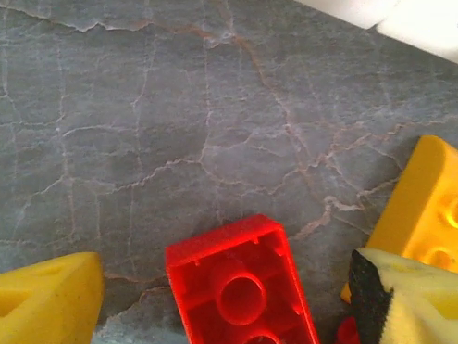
- Which direction and how far sideways to align the fingertips with the small red lego at column 234, row 279 in metres?
- 0.003 m right
- Which direction and how far sideways to align the fingertips with the yellow lego at column 450, row 217 in metres?
- 0.065 m right
- Please report the distance between the lens and the small red lego at column 234, row 279. Give it in metres.
- Approximately 0.095 m
